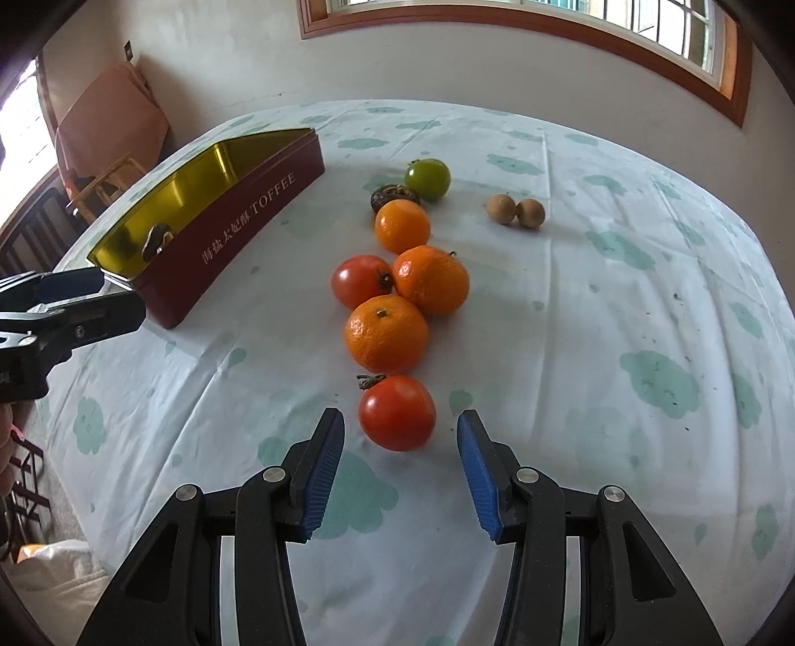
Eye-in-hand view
**Question:** If someone viewed this photo upside down, would the green tomato at (x=426, y=176) look higher than the red tomato at (x=396, y=411) to them?
**Answer:** no

**Question:** Using the usual image convention with the origin at the top-left corner, which has a smaller row index: the green tomato at (x=426, y=176) or the orange at (x=385, y=333)?
**Answer:** the green tomato

